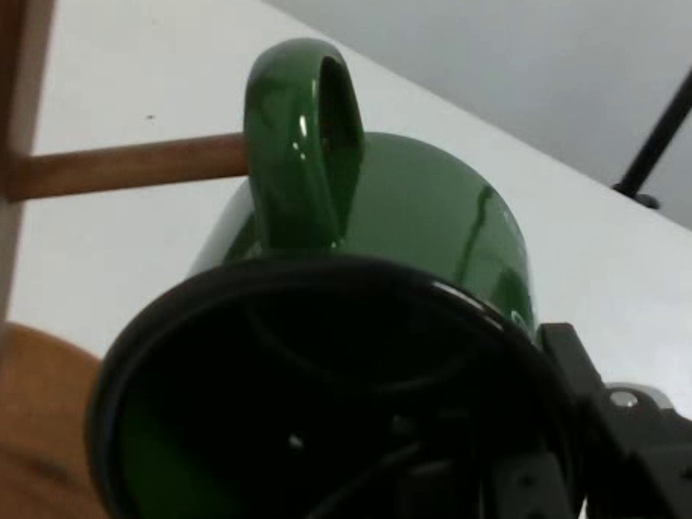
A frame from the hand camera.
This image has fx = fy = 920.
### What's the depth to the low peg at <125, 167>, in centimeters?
20 centimeters.

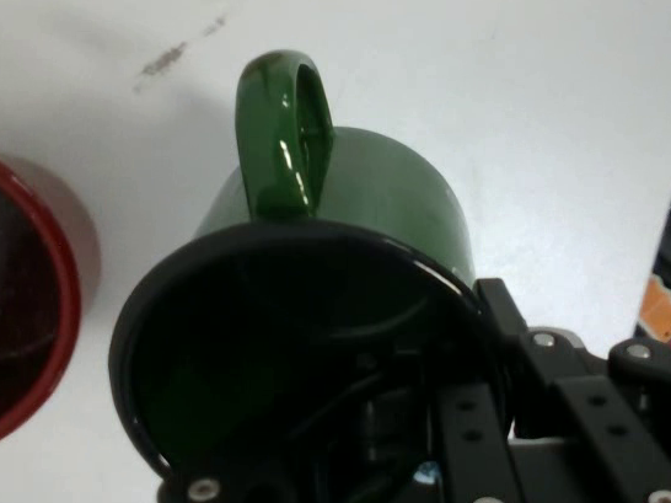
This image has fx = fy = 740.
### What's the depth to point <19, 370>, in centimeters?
30 centimeters.

